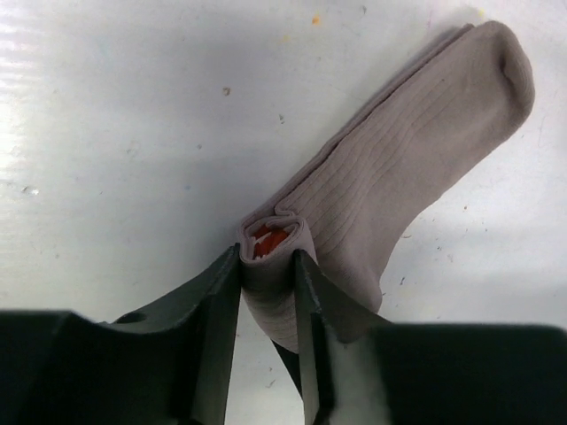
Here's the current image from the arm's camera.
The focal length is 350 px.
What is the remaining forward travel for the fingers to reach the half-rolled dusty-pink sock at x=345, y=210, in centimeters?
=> 3.0 centimeters
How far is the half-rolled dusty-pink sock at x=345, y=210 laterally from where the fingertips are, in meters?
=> right 0.037 meters
